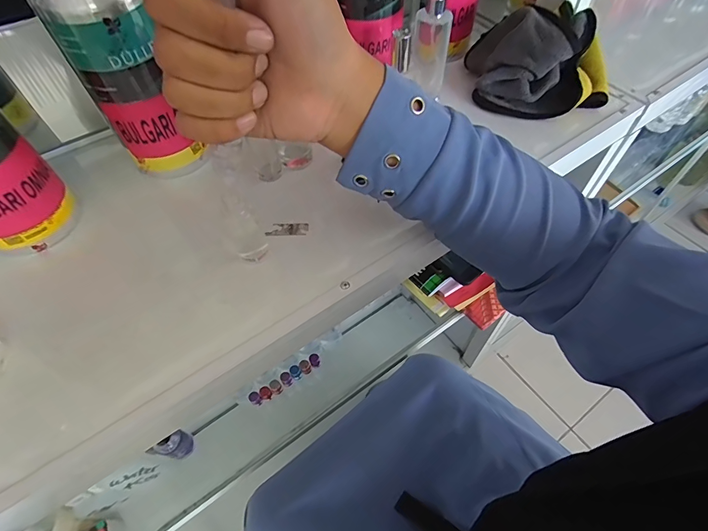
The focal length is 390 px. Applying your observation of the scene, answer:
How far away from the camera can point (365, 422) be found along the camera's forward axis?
578 millimetres

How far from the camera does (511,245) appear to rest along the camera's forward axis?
0.911 feet

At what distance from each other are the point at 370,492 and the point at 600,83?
22.05 inches

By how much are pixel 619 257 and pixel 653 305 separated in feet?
0.126

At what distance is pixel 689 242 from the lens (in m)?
1.321

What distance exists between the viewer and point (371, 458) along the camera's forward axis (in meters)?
0.548

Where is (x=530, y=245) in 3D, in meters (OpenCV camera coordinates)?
(0.128, -0.014, 0.275)

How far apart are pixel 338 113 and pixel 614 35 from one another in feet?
2.647

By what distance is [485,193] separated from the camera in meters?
0.260

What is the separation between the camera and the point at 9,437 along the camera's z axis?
24.7cm

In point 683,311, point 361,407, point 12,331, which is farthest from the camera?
point 361,407

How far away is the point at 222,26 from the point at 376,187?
0.124 metres

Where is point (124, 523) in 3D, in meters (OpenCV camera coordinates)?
(-0.497, 0.562, 0.841)

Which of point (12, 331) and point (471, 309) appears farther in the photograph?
point (471, 309)

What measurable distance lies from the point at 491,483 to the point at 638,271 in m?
0.350

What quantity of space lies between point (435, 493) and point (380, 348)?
23.53 inches

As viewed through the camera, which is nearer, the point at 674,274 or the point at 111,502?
the point at 674,274

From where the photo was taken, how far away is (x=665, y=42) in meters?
0.737

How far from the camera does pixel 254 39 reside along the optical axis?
191 millimetres

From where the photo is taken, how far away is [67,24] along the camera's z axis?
0.266m

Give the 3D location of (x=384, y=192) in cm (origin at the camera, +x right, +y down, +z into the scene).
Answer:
(2.1, -5.0, 26.7)

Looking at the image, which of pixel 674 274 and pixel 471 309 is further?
pixel 471 309

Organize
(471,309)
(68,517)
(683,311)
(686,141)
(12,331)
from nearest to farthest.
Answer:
(683,311), (12,331), (471,309), (68,517), (686,141)
